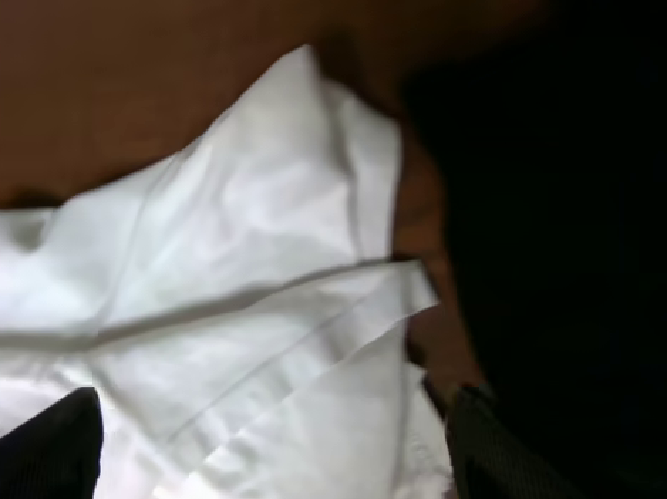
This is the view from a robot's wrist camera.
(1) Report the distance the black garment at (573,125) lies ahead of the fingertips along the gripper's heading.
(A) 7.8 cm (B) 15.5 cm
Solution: B
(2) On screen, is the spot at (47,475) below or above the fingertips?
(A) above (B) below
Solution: B
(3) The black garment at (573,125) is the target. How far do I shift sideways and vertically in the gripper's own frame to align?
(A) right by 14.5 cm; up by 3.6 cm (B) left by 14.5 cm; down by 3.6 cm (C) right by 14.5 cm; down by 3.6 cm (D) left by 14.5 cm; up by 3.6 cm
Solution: A
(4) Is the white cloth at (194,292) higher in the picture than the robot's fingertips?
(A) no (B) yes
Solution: B
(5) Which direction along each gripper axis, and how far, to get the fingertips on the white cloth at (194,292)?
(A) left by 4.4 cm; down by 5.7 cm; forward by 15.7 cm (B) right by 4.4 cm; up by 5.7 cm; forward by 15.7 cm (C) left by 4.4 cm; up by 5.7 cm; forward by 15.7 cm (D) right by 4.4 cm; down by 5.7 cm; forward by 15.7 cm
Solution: A
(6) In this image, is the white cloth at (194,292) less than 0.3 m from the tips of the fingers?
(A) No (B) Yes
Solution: B
